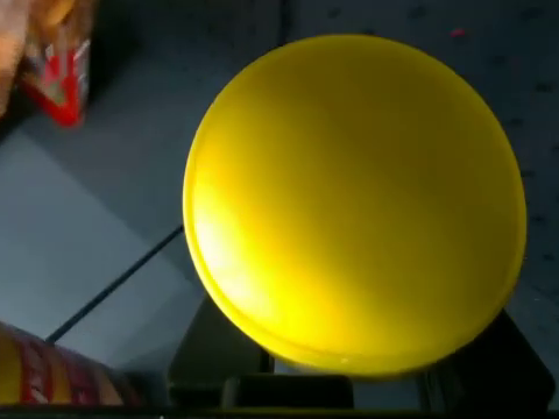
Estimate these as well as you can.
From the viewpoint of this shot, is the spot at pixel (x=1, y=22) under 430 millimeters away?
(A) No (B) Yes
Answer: (B) Yes
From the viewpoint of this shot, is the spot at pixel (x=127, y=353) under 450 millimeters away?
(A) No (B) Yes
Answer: (B) Yes
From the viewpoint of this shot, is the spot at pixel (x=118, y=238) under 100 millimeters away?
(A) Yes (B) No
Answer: (B) No
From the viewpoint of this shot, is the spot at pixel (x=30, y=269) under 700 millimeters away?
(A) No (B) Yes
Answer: (B) Yes
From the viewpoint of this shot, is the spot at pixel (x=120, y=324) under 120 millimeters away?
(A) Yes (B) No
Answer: (B) No
